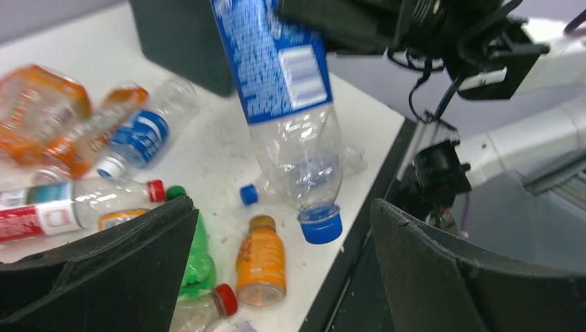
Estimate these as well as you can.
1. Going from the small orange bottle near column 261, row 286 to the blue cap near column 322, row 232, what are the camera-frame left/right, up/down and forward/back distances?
5.7cm right, 9.4cm up, 14.2cm back
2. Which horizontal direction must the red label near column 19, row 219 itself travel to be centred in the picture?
right
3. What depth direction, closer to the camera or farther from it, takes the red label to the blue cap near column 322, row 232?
closer
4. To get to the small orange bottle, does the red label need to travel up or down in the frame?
down
